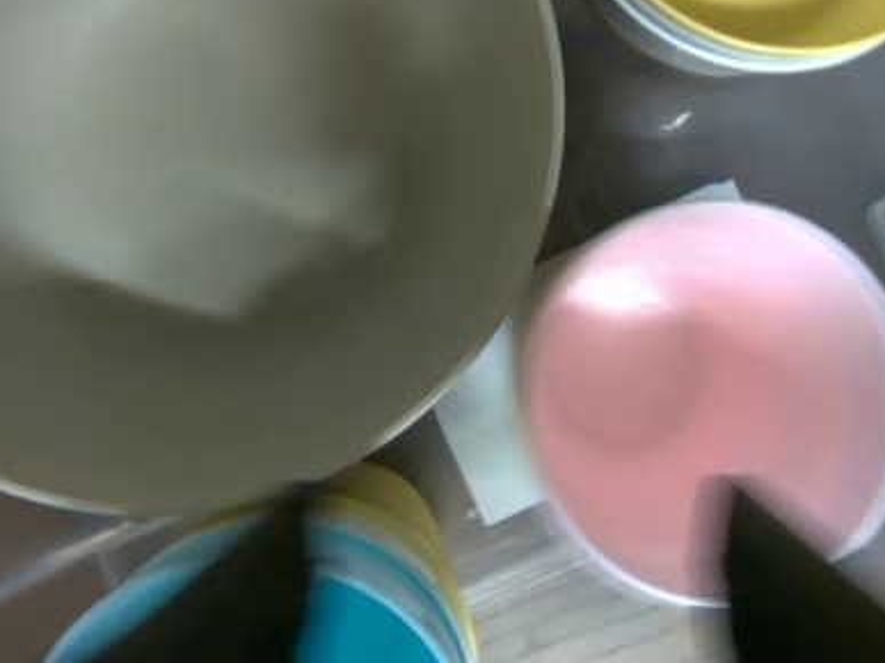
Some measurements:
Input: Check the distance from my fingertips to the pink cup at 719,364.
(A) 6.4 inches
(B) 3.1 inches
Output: A
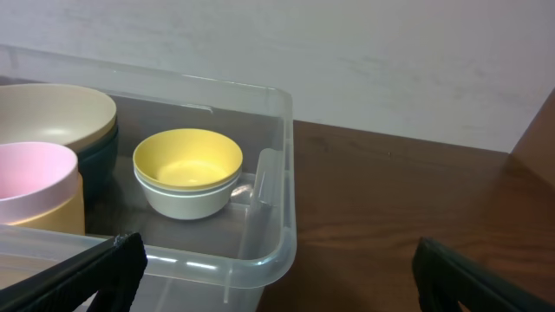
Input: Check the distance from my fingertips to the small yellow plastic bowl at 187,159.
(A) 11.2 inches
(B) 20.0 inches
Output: A
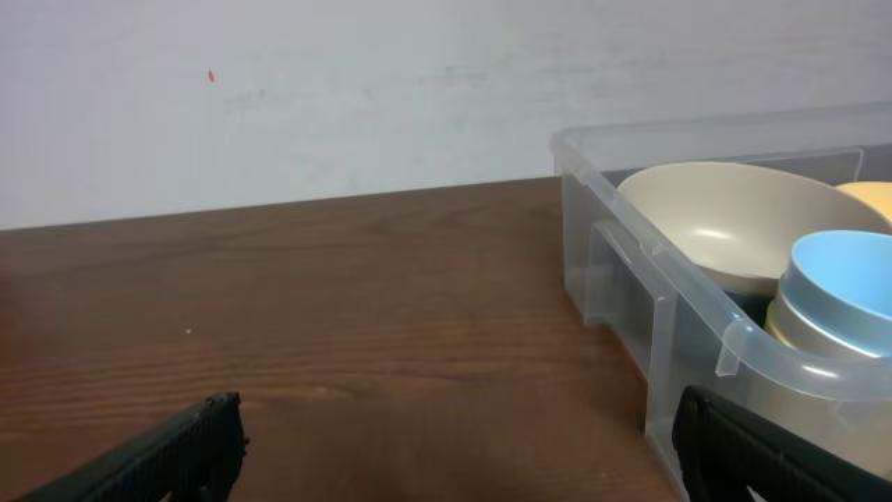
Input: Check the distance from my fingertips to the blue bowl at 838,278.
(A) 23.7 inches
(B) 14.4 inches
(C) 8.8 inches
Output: C
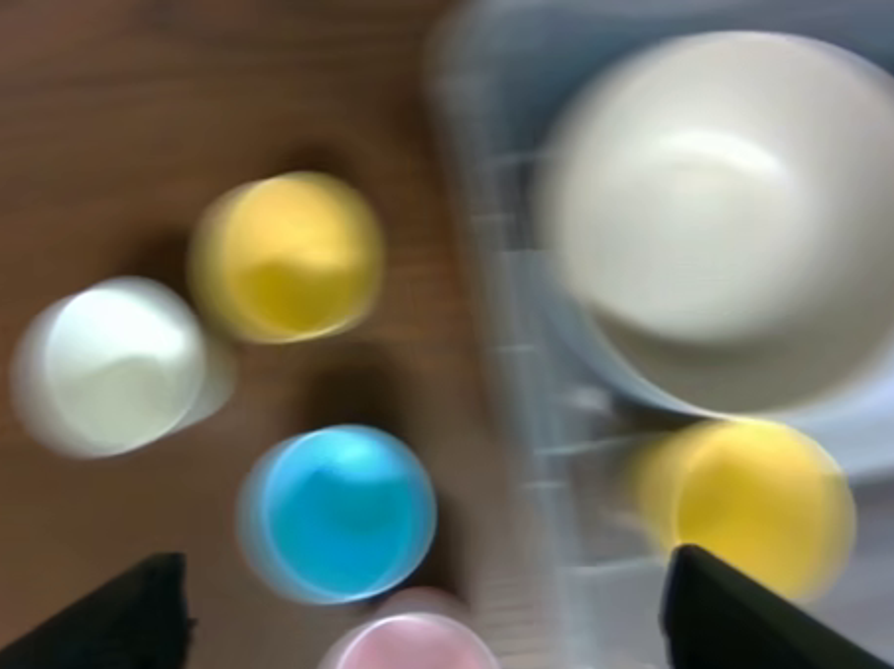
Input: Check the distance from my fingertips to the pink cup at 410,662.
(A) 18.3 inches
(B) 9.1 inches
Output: B
